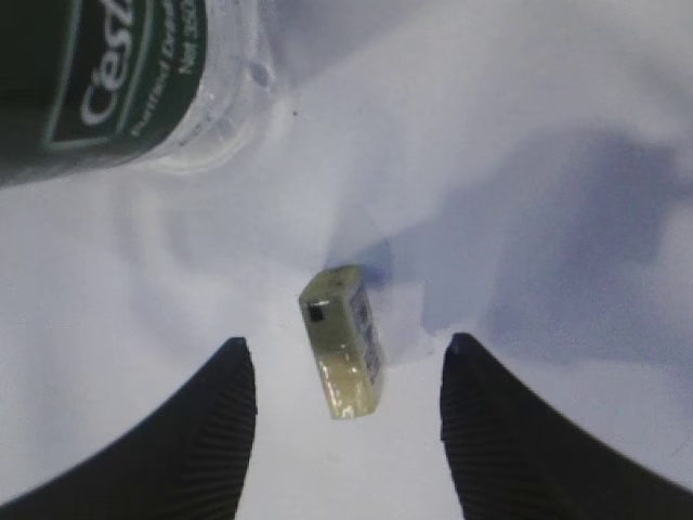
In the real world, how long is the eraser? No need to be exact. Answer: 0.04 meters
